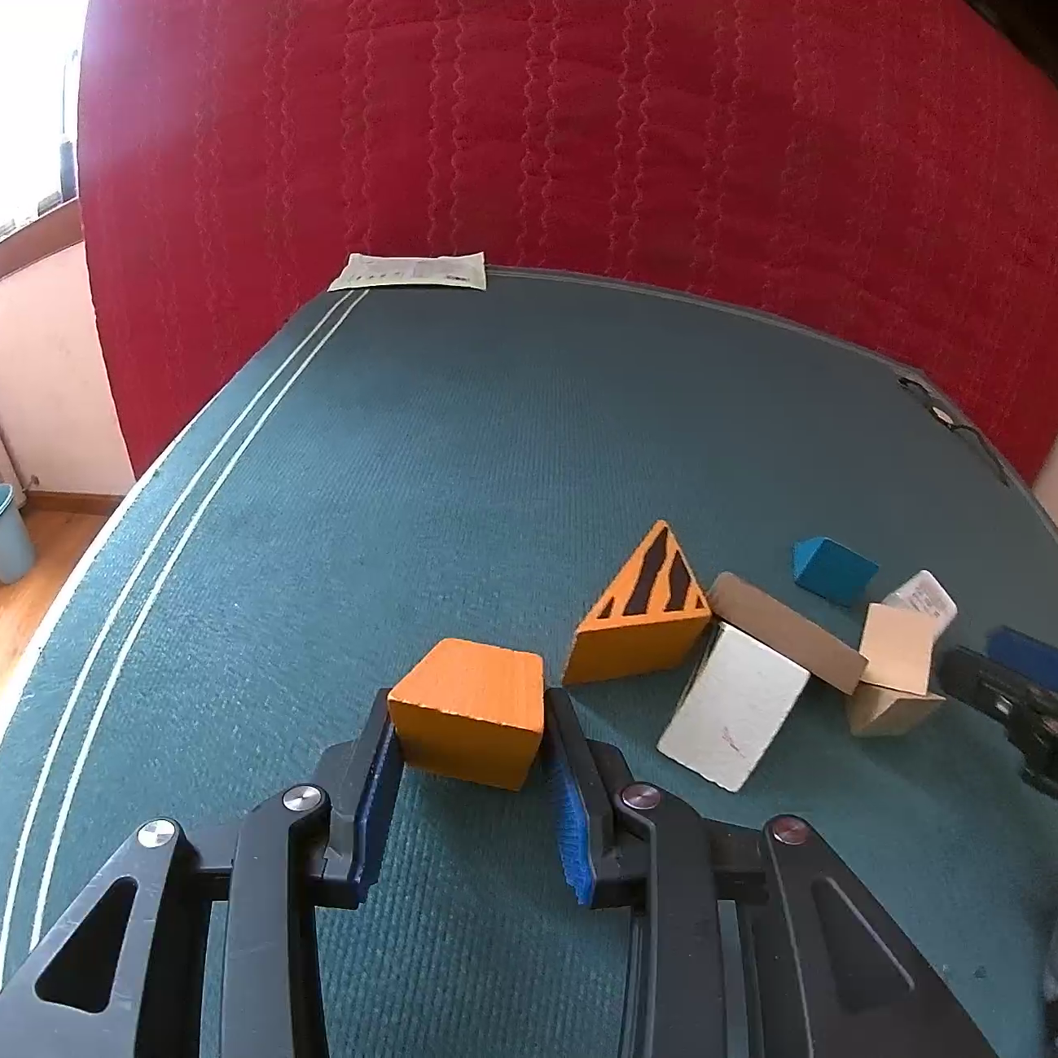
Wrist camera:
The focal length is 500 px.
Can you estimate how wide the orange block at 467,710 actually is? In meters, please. About 0.03 meters.
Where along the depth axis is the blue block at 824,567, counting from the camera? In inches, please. About 6 inches.
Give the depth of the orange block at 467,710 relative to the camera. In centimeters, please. About 10 centimeters.
